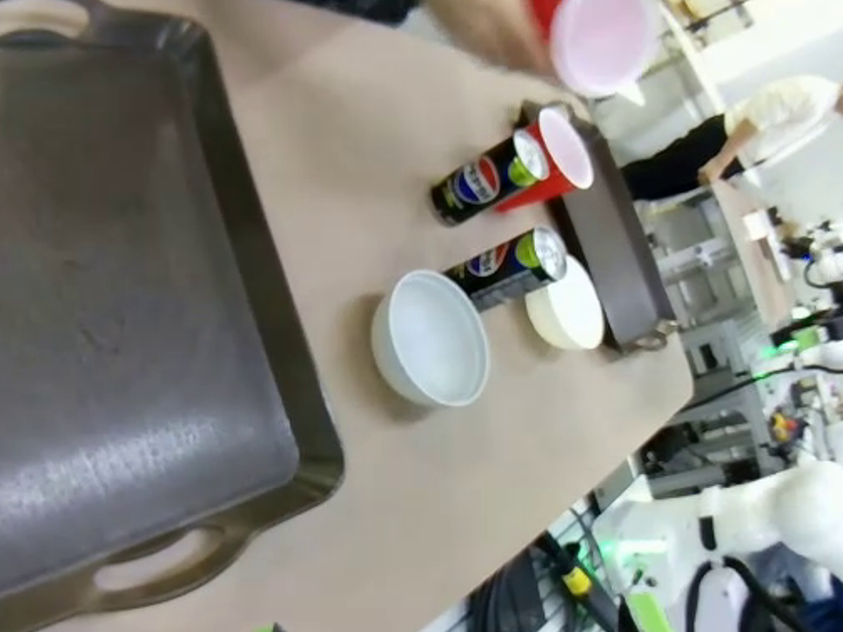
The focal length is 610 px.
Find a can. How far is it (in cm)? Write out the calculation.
Pixel: (522, 264)
Edge pixels: (499, 247), (522, 295)
Size in pixels = sqrt((522 - 499)^2 + (295 - 247)^2) = 53 px
Real size: about 4.8 cm
Distance = focal length * real size / size in pixels = 610 * 4.8 / 53 = 55.2 cm
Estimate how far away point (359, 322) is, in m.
0.498
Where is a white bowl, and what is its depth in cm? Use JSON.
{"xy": [429, 337], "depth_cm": 52.2}
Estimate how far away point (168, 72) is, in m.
0.398
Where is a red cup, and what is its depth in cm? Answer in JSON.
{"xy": [567, 153], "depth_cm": 63.7}
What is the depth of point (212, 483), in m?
0.364
